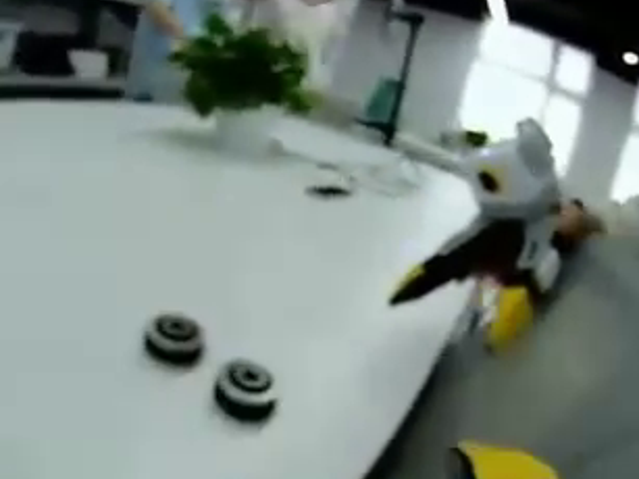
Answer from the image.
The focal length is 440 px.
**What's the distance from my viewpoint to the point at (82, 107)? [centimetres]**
107.6 cm

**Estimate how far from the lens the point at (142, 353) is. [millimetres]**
286 mm

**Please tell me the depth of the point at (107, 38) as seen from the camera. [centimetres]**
253.0 cm

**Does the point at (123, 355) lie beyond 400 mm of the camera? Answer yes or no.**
No

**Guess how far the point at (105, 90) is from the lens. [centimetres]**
262.0 cm

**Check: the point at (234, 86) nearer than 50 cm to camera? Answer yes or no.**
No

